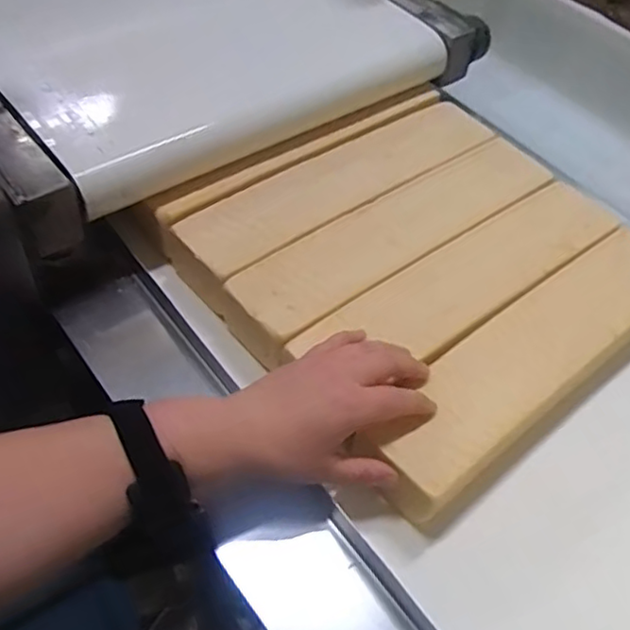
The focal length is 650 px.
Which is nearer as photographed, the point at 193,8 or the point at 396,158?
the point at 396,158

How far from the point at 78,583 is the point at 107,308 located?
25.2 cm

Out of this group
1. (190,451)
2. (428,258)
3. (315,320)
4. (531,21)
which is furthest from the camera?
(531,21)

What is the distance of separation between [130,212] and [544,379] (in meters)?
0.41

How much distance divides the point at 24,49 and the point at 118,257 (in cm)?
59.7

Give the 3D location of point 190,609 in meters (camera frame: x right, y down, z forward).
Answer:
(-0.227, 0.537, 1.158)

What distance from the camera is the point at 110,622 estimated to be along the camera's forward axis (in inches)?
18.04

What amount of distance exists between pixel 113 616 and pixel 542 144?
1.06m

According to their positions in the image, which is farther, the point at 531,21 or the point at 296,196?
the point at 531,21

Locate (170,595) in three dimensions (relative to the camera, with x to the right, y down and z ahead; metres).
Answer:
(-0.264, 0.512, 1.160)

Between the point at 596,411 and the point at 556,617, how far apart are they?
0.570ft

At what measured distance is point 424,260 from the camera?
56.2 cm

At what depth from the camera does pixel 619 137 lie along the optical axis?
44.06 inches

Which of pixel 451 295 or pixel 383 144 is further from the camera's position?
pixel 383 144

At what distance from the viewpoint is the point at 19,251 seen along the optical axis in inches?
21.51

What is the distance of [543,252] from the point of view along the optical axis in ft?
1.89

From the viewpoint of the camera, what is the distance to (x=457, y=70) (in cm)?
73.7

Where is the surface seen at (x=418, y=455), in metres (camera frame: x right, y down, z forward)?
(0.071, 0.096, 0.442)

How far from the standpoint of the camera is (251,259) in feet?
1.77

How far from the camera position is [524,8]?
1086mm

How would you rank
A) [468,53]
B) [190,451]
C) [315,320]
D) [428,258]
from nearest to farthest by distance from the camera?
[190,451] < [315,320] < [428,258] < [468,53]

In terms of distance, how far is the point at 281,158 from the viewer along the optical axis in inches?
24.60

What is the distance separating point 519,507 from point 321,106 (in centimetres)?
39.6
